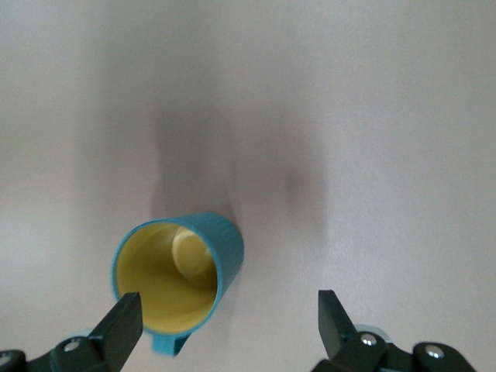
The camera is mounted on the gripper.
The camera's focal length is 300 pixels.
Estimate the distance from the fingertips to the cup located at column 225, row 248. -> Approx. 7.0 cm
